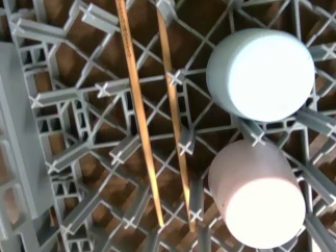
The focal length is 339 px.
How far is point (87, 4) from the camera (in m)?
0.31
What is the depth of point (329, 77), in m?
0.30
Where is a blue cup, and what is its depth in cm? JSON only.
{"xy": [260, 75], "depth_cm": 21.7}
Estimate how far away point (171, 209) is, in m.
0.34
